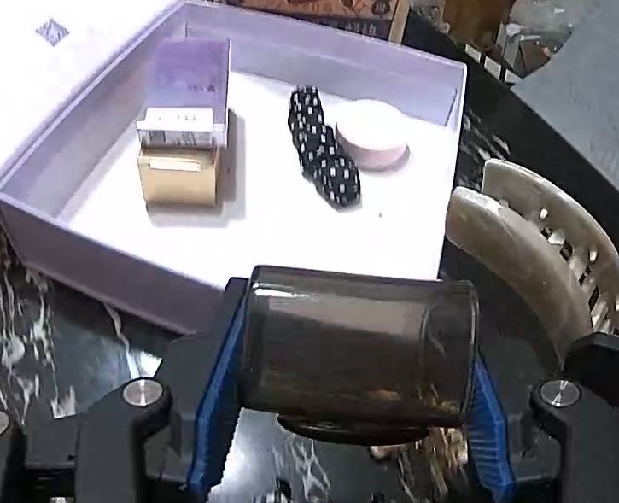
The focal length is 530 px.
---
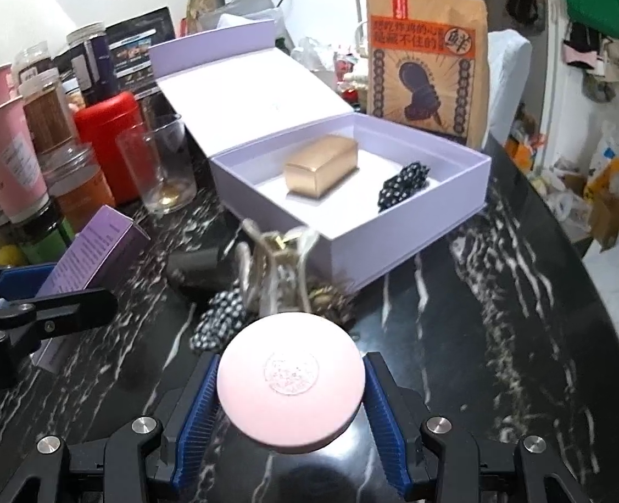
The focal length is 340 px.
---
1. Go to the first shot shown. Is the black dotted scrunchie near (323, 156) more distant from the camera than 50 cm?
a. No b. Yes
a
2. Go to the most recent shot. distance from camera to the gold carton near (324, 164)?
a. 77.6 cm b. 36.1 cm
b
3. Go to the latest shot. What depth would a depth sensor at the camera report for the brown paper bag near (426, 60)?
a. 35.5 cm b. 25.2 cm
a
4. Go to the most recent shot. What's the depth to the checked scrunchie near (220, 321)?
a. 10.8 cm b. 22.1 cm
b
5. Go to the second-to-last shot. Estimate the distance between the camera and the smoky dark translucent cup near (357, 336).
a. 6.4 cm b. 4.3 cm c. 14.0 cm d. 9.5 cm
d
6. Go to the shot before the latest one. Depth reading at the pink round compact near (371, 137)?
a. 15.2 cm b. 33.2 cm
b
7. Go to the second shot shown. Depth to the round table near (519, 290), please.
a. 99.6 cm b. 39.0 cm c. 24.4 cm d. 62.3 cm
c
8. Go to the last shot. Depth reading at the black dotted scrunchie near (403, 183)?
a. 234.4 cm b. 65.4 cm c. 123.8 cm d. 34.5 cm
d
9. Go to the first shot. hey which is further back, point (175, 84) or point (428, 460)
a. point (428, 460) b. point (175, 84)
b
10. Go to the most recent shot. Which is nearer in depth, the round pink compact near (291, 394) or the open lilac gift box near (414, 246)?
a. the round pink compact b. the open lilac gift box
a
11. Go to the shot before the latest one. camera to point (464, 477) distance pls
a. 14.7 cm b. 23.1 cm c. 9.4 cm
b
